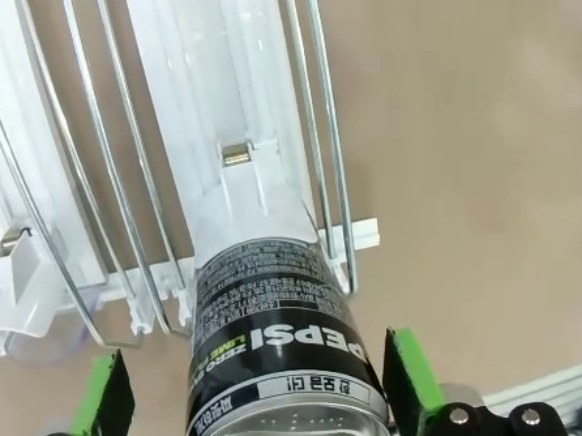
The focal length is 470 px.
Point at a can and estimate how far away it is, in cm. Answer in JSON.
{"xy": [287, 409], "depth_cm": 10.1}
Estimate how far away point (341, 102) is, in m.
0.223
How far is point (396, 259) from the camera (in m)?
0.264
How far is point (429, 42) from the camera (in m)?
0.211
